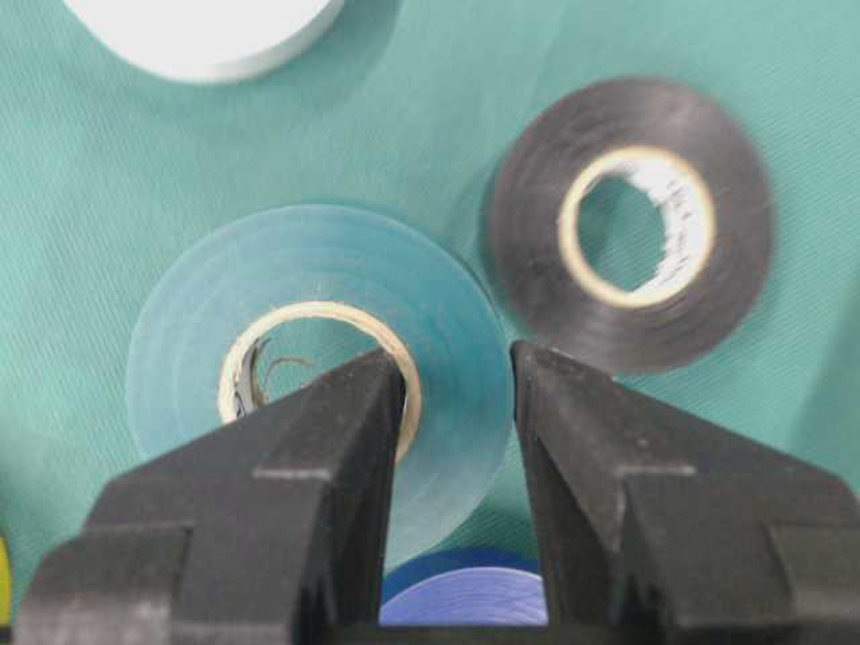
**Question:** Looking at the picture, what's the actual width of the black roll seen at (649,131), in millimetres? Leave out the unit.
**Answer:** 70

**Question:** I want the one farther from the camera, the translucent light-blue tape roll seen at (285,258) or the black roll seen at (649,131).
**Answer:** black roll

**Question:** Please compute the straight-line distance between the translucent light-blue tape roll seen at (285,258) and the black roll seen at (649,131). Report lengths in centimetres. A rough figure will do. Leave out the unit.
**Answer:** 10

